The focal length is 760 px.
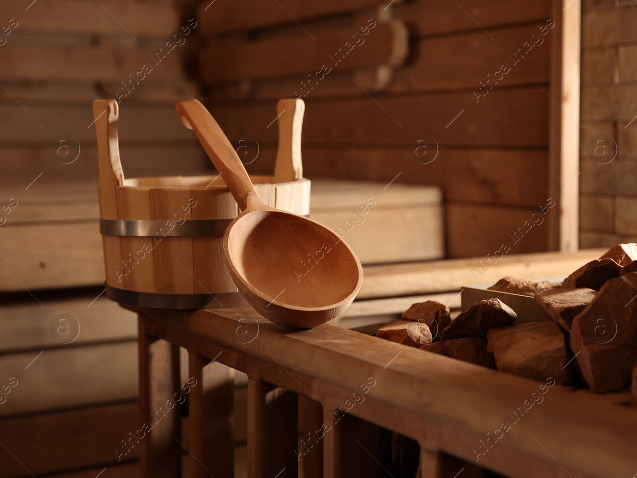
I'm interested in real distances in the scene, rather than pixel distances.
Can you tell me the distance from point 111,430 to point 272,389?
1.44 m

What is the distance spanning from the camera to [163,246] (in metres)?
1.28

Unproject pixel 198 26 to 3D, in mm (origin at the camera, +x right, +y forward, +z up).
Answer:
(-662, 4209, 1167)

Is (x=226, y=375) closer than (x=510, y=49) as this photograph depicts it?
Yes

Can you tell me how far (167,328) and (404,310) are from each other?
529 mm

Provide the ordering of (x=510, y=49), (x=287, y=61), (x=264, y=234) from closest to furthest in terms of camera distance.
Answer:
1. (x=264, y=234)
2. (x=510, y=49)
3. (x=287, y=61)

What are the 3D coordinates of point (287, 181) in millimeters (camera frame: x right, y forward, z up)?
(-60, 1489, 113)

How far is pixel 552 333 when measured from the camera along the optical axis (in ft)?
3.46

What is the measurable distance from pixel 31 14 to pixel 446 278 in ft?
9.21

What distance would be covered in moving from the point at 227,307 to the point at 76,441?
54.2 inches

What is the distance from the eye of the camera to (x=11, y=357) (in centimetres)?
232

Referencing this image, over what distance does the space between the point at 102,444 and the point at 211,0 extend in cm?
251

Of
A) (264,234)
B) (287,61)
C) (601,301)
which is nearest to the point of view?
(601,301)

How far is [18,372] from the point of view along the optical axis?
7.63ft

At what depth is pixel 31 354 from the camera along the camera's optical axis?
2342mm

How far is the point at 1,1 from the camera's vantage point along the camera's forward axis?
3.65 meters

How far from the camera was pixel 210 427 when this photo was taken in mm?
1397

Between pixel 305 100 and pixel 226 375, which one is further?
pixel 305 100

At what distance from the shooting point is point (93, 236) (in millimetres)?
2368

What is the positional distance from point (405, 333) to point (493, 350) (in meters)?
0.16

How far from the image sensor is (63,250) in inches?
91.4

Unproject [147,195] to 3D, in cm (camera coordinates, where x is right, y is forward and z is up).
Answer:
(-28, 128, 7)

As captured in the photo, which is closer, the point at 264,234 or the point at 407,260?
the point at 264,234
